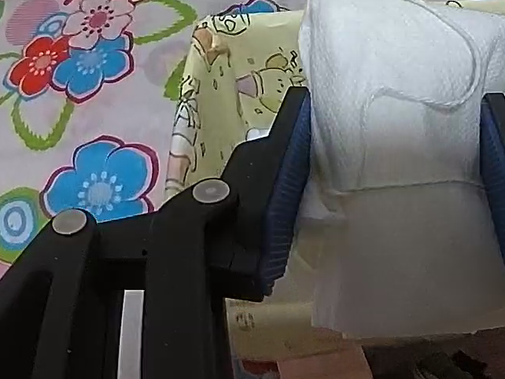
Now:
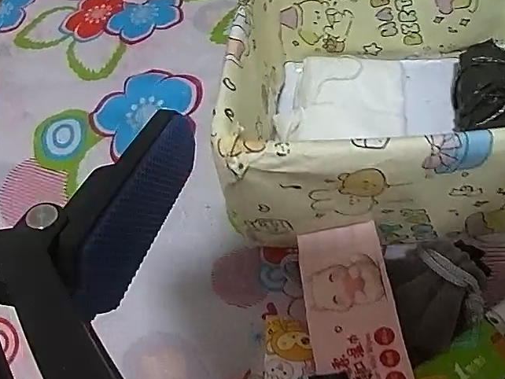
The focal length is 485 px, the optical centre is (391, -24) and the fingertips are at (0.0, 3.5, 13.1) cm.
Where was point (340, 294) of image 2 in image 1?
out of view
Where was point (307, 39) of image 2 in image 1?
[271, 107]
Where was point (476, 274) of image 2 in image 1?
out of view
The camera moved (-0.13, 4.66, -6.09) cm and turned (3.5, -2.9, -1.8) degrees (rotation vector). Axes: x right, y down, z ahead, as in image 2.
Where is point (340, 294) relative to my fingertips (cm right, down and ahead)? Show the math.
In image 1: out of view, so can't triangulate
Estimated depth ≈ 18.0 cm
Right of the camera ≈ -2.3 cm
Down from the camera ≈ 14.0 cm
From the fingertips = (right, down, depth) - fingertips = (-2.3, 14.0, 18.0) - (0.0, 3.5, 13.1) = (-2.3, 10.5, 4.9) cm
Between the fingers? no
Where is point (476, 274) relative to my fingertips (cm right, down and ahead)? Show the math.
In image 1: out of view, so can't triangulate
Estimated depth ≈ 19.2 cm
Right of the camera ≈ 3.9 cm
Down from the camera ≈ 13.8 cm
From the fingertips = (right, down, depth) - fingertips = (3.9, 13.8, 19.2) - (0.0, 3.5, 13.1) = (3.9, 10.3, 6.1) cm
Between the fingers? no
